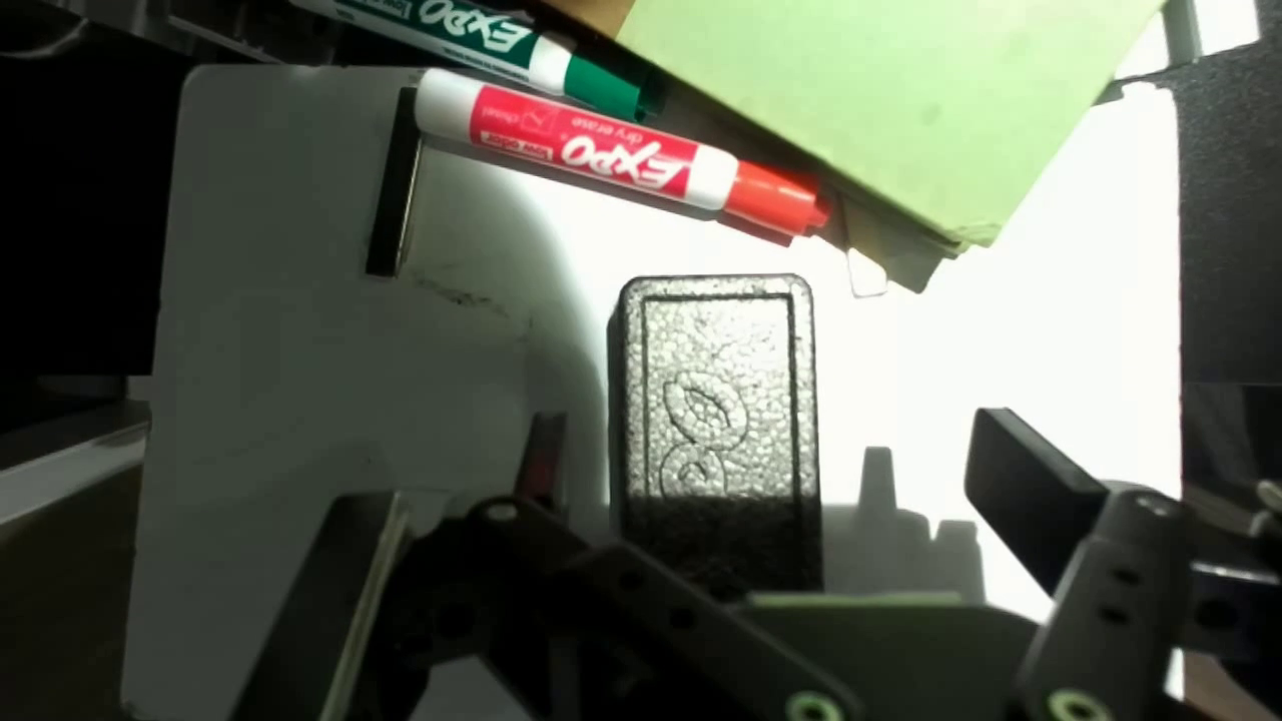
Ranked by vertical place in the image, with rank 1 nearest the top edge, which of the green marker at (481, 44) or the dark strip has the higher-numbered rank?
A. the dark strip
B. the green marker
A. the dark strip

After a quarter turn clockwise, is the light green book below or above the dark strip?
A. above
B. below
B. below

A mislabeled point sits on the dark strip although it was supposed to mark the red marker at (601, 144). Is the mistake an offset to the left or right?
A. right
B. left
B. left

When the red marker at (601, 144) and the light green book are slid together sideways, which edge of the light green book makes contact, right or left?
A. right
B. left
B. left

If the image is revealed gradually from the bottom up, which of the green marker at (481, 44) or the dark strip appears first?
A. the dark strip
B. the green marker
A. the dark strip

